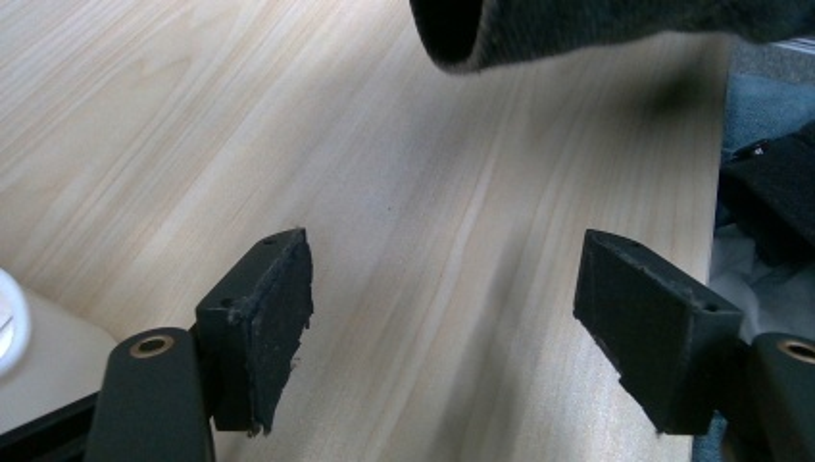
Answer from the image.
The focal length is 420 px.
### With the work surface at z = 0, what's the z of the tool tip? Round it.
3cm.

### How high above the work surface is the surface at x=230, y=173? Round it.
0cm.

